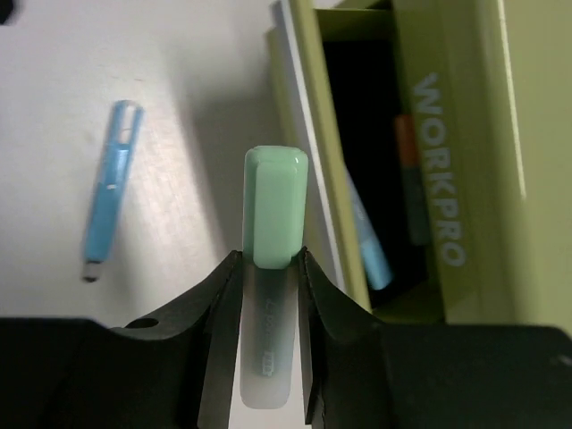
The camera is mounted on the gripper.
<question>checking depth order, the orange-capped marker seen at (408, 147) or the green-capped marker seen at (275, 214) nearer the camera? Answer in a sentence.</question>
<answer>The green-capped marker is the nearer one.</answer>
<question>Guess how far the WORKPRO label seen at (440, 174) is from the lens. Answer in a sentence.</question>
<answer>It's roughly 23.2 cm from the lens.</answer>
<question>What's the depth of pixel (138, 416) in this frame? Tell me briefly.</question>
<answer>Estimated at 4.9 cm.</answer>
<question>Find the depth of the blue pen seen at (109, 201). Answer in a sentence.</question>
<answer>Its depth is about 26.4 cm.</answer>
<question>Tell me the depth offset from pixel (449, 412) to the light-blue marker seen at (374, 255). Answer in a sentence.</question>
<answer>The light-blue marker seen at (374, 255) is 25.3 cm farther back.</answer>
